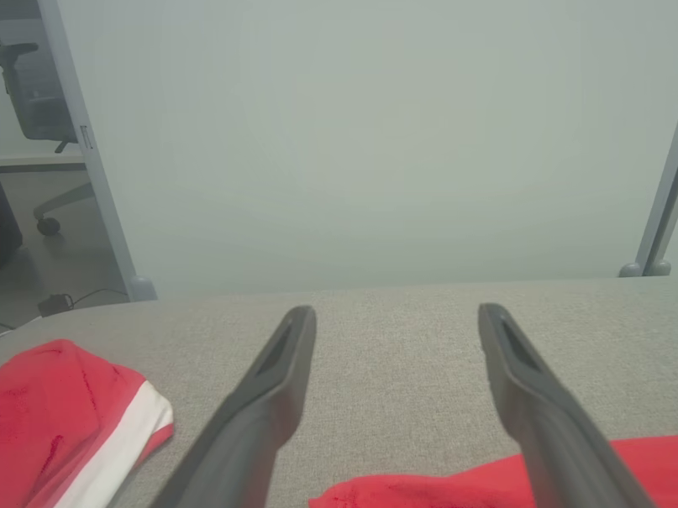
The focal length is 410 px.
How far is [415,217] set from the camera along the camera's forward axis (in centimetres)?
74.5

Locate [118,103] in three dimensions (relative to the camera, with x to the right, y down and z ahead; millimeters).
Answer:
(-329, -226, 692)

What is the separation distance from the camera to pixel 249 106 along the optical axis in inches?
26.79

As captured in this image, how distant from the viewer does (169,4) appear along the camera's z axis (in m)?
0.629

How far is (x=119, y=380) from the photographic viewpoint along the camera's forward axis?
1.033 feet

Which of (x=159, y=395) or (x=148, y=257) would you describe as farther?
(x=148, y=257)

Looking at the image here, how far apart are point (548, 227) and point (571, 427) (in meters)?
0.768

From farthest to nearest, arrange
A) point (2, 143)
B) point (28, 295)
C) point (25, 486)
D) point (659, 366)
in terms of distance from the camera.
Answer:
point (2, 143) > point (28, 295) > point (659, 366) > point (25, 486)

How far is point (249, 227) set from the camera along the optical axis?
770 millimetres

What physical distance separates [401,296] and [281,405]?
1.230ft

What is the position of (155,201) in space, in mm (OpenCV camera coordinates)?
(-307, -87, 759)

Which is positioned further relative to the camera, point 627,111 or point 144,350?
point 627,111

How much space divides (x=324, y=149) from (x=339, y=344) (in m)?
0.422

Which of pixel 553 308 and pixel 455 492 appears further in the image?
pixel 553 308

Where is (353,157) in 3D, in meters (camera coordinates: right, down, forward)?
(0.025, -0.158, 0.706)

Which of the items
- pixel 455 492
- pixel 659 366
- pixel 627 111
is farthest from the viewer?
pixel 627 111

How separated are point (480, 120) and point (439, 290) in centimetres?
36.0

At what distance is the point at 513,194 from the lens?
71.6cm

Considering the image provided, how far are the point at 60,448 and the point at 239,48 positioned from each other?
1.870 feet

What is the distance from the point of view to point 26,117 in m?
1.583

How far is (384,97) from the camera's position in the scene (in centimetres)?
66.3

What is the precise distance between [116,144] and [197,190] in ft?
0.440

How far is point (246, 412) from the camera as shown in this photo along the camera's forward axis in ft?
0.236
